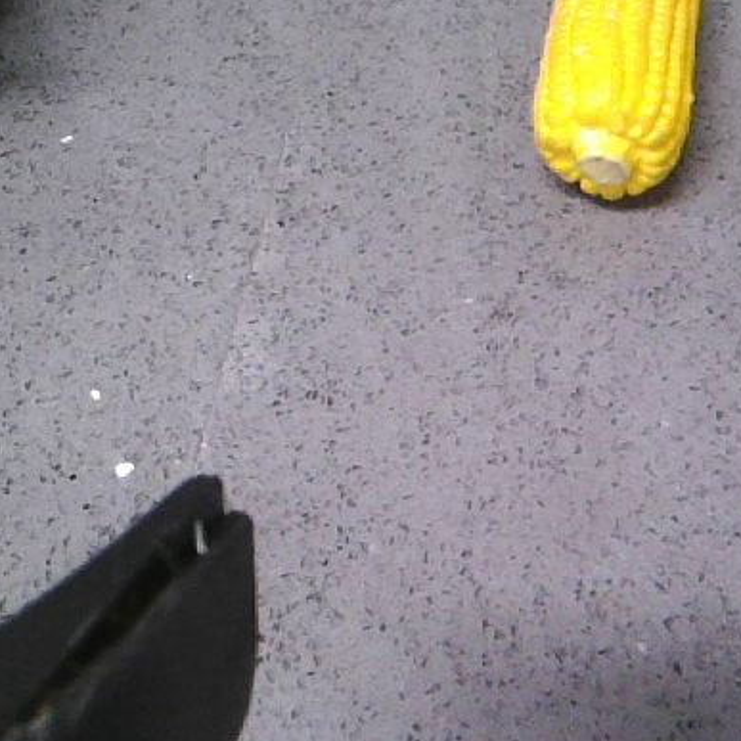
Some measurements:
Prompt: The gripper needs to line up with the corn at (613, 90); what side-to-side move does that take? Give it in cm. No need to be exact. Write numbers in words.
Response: right: four centimetres

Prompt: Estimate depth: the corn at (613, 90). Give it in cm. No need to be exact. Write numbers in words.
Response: twenty-nine centimetres

